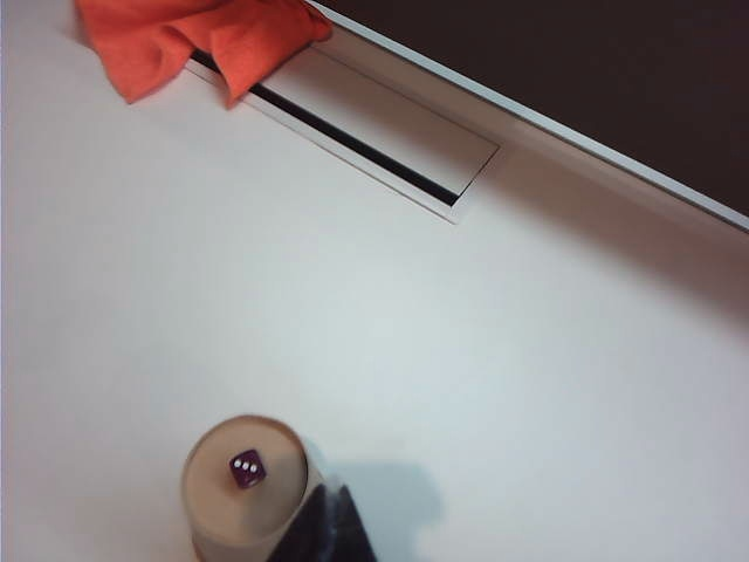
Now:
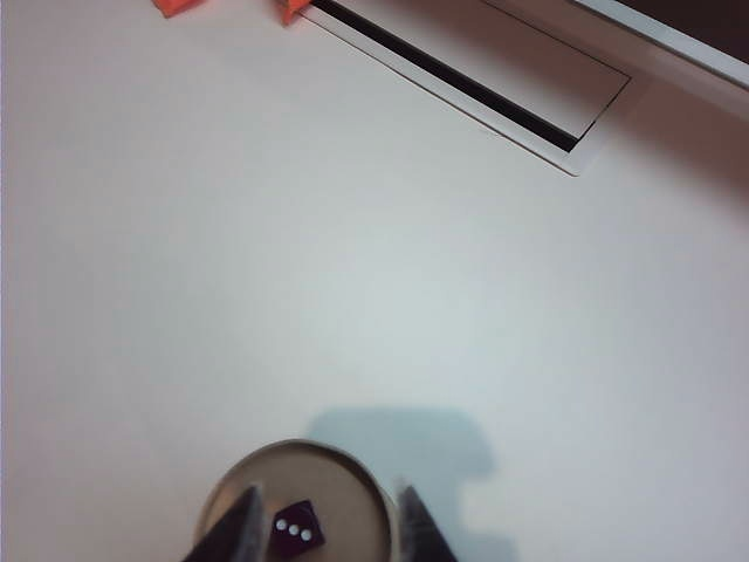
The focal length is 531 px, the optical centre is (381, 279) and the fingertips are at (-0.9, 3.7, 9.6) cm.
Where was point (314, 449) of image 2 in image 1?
[260, 421]
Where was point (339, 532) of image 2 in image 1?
[275, 470]
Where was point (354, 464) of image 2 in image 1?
[286, 428]
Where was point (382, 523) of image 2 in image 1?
[303, 465]
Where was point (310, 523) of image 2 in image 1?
[256, 462]
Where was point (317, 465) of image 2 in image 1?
[262, 429]
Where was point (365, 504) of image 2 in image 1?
[292, 452]
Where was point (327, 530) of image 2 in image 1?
[267, 468]
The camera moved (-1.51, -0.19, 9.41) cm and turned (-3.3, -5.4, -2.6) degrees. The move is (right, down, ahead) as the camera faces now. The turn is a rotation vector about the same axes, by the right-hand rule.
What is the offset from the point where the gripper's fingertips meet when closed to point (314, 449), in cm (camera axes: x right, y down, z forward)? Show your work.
Match in image 1: (260, 421)
Lens distortion: small
Corrected for the turn = (260, 421) rotated by (3.3, 5.4, 2.6) degrees = (308, 382)
Disparity in y = 382 - 449 = -67 px
Pixels from centre = 382 - 279 = 103 px
Depth = (focal length × move down - pixels from centre × move ahead) / disparity = (531 × (-0.19) - 103 × 9.41) / (-67) = (-100.89 - 969.23) / (-67) = -1070.12 / (-67) = 16.0 cm
Right of the camera = (x - centre x) × depth / focal length = (314 - 381) × 16.0 / 531 = -2.0 cm
Down from the camera = (y - centre y) × depth / focal length = (449 - 279) × 16.0 / 531 = 5.1 cm
Offset = (right, down, depth) - fingertips = (-2.0, 5.1, 16.0) - (-0.9, 3.7, 9.6) = (-1.1, 1.4, 6.4) cm
Would the fingertips close on that exact spot? no
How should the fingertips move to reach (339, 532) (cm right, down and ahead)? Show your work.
Match in image 1: (275, 470)
Lens distortion: small
Corrected for the turn = (275, 470) rotated by (3.3, 5.4, 2.6) degrees = (320, 430)
Disparity in y = 430 - 532 = -102 px
Pixels from centre = 430 - 279 = 151 px
Depth = (focal length × move down - pixels from centre × move ahead) / disparity = (531 × (-0.19) - 151 × 9.41) / (-102) = (-100.89 - 1420.91) / (-102) = -1521.8 / (-102) = 14.9 cm
Right of the camera = (x - centre x) × depth / focal length = (339 - 381) × 14.9 / 531 = -1.2 cm
Down from the camera = (y - centre y) × depth / focal length = (532 - 279) × 14.9 / 531 = 7.1 cm
Offset = (right, down, depth) - fingertips = (-1.2, 7.1, 14.9) - (-0.9, 3.7, 9.6) = (-0.3, 3.4, 5.3) cm
Would the fingertips close on that exact spot? no
